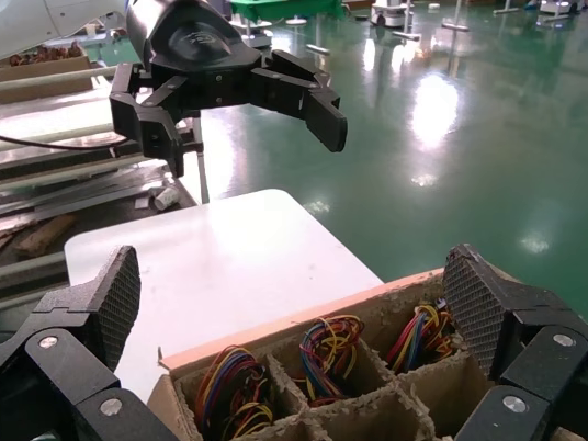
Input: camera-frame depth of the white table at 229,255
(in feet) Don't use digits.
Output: four feet
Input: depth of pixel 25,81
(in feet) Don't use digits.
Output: six feet
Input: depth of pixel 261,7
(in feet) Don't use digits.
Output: nineteen feet
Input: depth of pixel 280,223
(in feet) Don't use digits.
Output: four feet
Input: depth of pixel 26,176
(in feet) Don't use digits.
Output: four feet
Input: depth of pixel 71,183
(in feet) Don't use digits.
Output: seven feet
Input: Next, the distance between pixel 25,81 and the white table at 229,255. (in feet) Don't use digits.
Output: four feet
